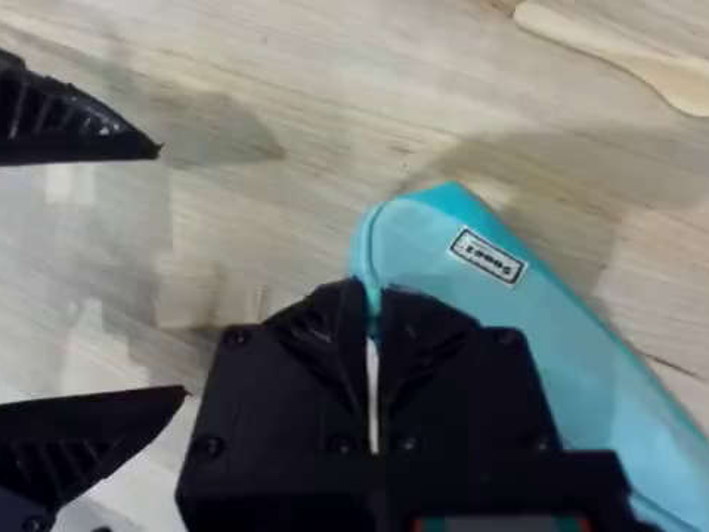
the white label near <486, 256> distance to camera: 23.0 centimetres.
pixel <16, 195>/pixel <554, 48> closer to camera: Pixel <554, 48>.
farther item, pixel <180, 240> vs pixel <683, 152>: Pixel <180, 240>.
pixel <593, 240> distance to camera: 27.2 centimetres.
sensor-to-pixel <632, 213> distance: 26.6 centimetres.
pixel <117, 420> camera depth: 21.3 centimetres.
